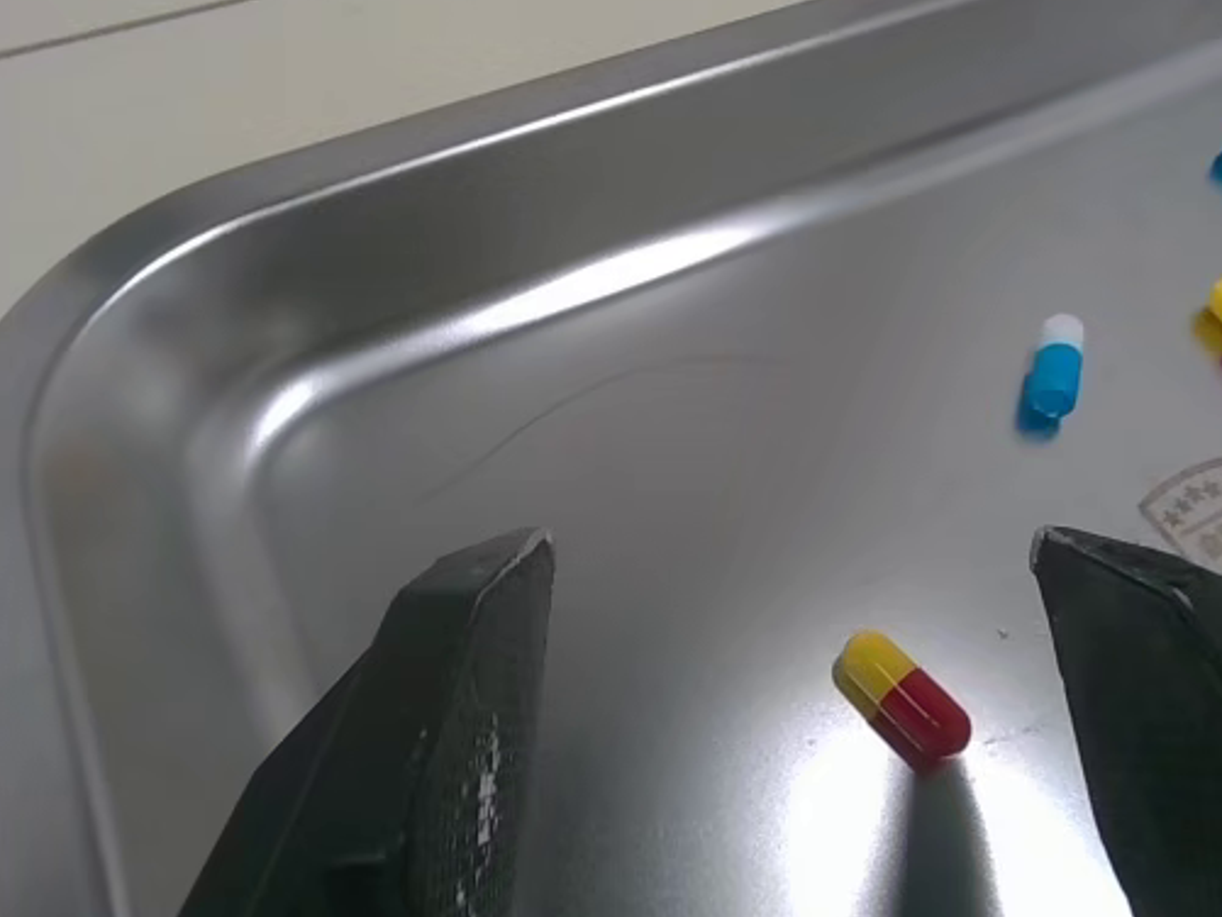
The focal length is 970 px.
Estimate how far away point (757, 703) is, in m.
0.119
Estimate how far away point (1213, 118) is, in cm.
19.3
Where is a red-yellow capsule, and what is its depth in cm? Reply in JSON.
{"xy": [903, 706], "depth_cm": 11.8}
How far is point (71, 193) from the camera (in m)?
0.163
